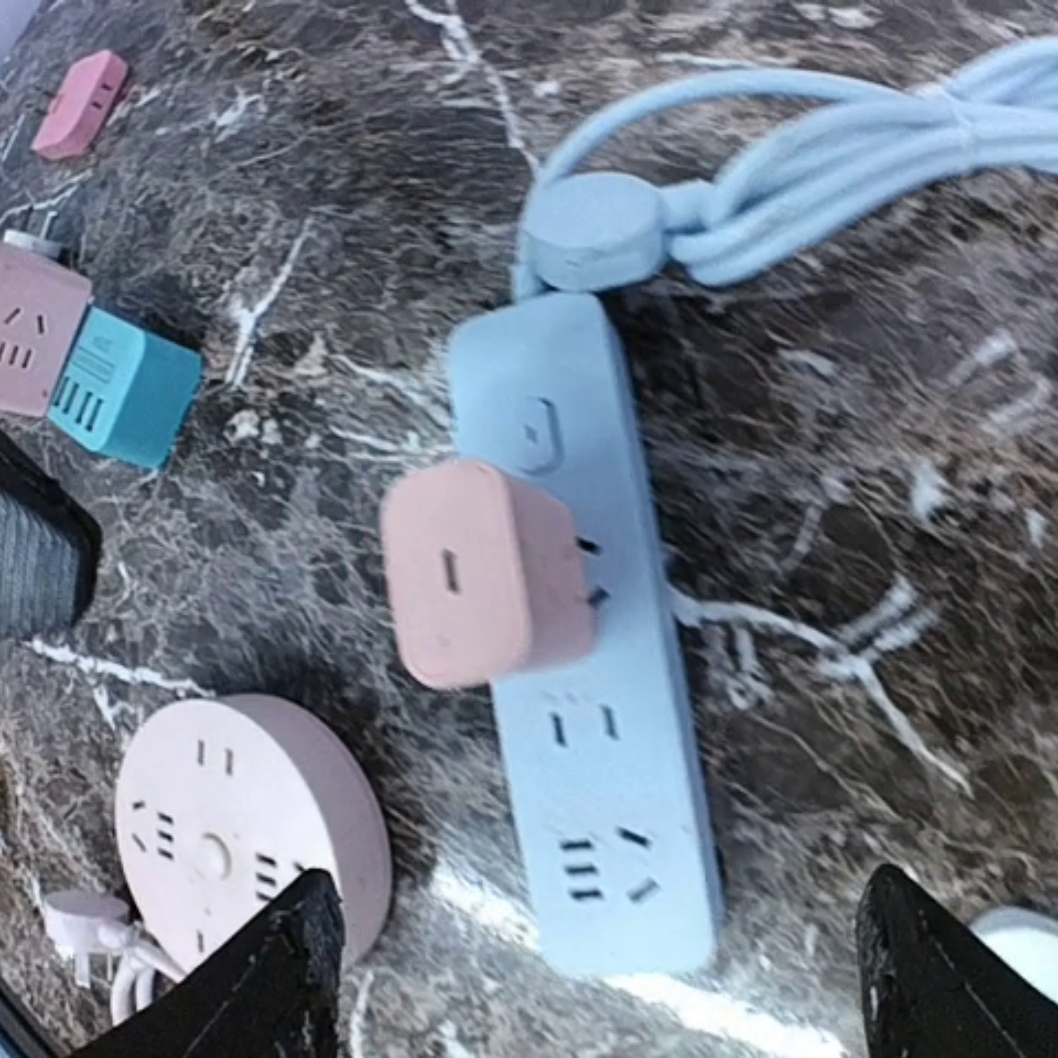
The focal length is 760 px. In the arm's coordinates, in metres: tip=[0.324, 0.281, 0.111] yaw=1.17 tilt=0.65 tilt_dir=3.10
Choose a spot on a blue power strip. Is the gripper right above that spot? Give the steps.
Blue power strip: pixel (613, 761)
Spot straight below the gripper: (685, 807)
Gap right in the picture ≈ -0.017 m
Gap up in the picture ≈ 0.011 m
Picture right, in the arm's axes = (cos(yaw), sin(yaw)) = (cos(1.17), sin(1.17)) = (0.390, 0.921)
Picture up, in the arm's axes = (-sin(yaw), cos(yaw)) = (-0.921, 0.390)
Move = gap right * picture right + gap up * picture up = -0.017 * (0.390, 0.921) + 0.011 * (-0.921, 0.390) = (-0.017, -0.011) m
Target = tip + move = (0.324, 0.281) + (-0.017, -0.011) = (0.307, 0.270) m
Distance to move = sqrt((-0.017)^2 + (-0.011)^2) = 0.02025 m
Lined up (within 0.02 m)? 0.02025 >= 0.02, so no
